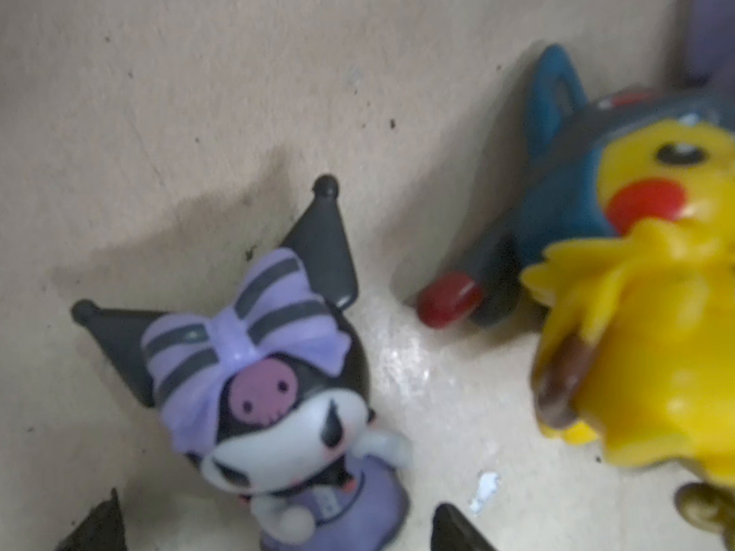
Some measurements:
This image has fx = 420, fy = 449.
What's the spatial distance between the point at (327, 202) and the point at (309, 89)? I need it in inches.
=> 1.1 inches
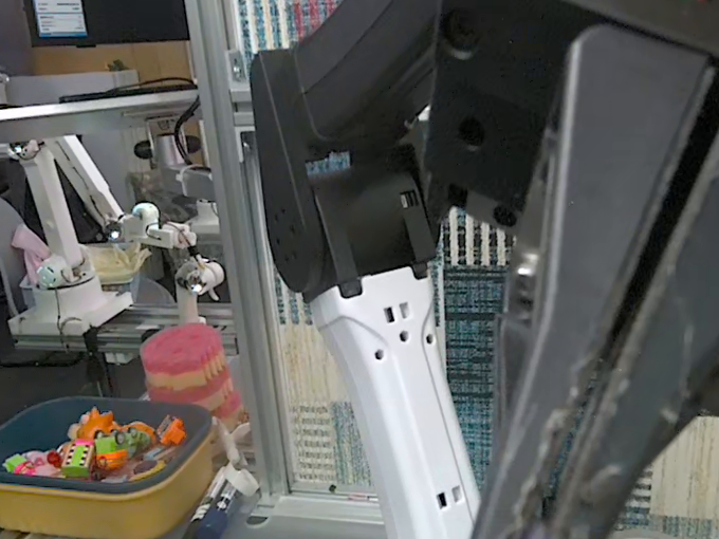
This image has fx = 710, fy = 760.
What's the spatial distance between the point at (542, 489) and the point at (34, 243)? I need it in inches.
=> 64.2 inches
